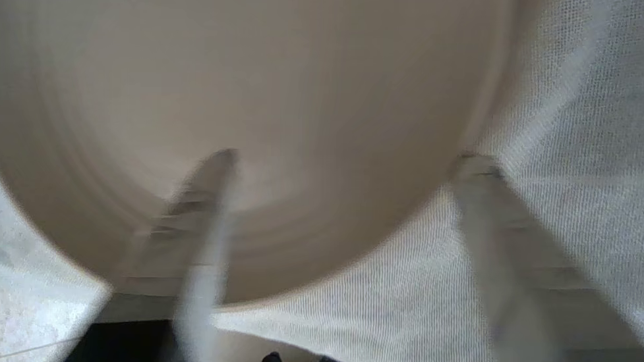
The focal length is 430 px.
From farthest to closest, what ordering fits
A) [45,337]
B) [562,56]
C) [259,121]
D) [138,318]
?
[45,337] → [259,121] → [562,56] → [138,318]

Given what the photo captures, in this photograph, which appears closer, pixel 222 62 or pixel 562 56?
pixel 562 56

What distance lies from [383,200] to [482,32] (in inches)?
2.31

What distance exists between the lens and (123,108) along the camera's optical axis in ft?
0.534

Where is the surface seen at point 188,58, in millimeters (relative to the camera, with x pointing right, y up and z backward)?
(-50, 46, -159)

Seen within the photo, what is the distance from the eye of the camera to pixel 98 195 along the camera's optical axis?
0.159 m

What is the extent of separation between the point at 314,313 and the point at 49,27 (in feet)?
0.503

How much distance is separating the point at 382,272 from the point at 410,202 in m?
0.028

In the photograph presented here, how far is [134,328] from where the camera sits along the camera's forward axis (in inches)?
2.67

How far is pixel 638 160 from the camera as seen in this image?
0.122 meters

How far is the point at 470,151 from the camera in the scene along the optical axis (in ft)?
0.433

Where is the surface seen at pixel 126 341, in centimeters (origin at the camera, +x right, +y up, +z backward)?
(-3.1, -2.5, -6.6)

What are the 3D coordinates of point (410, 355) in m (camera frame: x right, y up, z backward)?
(0.032, -0.064, -0.155)

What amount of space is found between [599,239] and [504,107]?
5.0 centimetres

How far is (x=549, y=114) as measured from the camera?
12.8cm

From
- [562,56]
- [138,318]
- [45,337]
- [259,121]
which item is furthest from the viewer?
[45,337]

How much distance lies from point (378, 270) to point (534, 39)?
86 mm

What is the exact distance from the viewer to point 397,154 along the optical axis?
13.7 centimetres

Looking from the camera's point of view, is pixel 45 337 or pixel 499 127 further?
pixel 45 337

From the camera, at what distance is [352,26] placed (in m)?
0.138

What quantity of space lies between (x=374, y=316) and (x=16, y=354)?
3.084ft

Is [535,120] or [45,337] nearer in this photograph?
[535,120]

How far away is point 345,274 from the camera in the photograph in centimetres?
14.3
